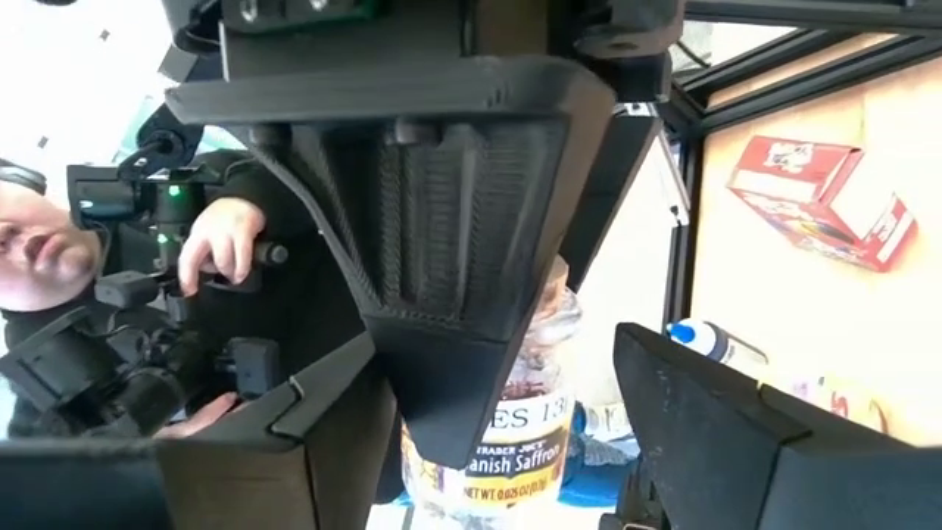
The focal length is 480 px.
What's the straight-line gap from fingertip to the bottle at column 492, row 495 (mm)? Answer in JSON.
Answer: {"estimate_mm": 33}
